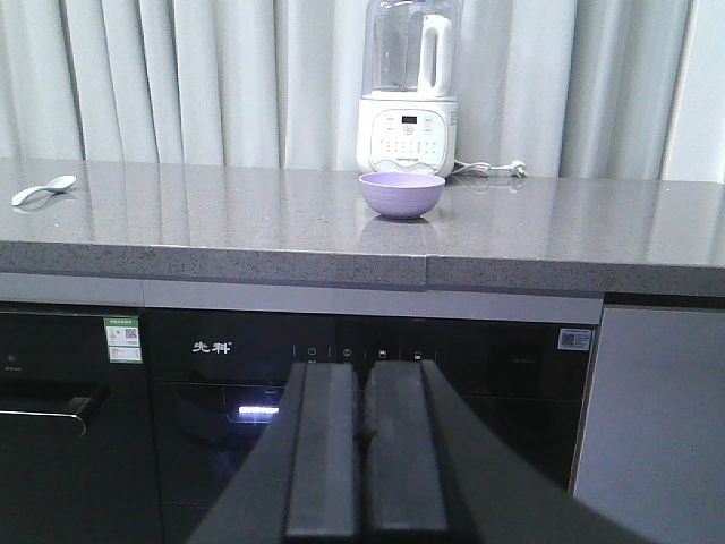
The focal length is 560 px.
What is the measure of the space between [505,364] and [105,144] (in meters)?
1.066

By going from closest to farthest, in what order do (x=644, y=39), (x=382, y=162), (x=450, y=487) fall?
(x=450, y=487), (x=382, y=162), (x=644, y=39)

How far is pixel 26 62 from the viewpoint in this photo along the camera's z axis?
4.256 ft

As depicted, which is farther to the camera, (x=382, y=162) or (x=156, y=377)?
(x=382, y=162)

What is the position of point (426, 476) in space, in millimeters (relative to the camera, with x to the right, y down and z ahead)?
(9, 32, 82)

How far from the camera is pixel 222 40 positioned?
1.275 m

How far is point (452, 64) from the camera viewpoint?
3.632 feet

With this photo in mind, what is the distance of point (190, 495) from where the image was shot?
0.839 m

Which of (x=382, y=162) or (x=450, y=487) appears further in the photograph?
(x=382, y=162)

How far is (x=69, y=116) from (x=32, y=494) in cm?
86.4

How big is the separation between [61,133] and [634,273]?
1.265m

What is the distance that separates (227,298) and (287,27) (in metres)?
0.743

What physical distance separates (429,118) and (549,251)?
1.497 feet

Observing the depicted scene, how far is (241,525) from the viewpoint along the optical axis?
6.9cm

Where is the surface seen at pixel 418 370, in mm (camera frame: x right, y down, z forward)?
(11, 23, 111)

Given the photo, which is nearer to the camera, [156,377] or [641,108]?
[156,377]

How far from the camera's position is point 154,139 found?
1.334 m

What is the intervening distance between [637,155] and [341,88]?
2.270ft

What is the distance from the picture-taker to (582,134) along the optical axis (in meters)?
1.280

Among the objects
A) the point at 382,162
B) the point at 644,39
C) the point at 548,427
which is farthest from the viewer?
the point at 644,39

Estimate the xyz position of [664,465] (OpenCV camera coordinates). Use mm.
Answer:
(418, 293, 785)

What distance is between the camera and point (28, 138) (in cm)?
136.0

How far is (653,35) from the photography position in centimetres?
122.4
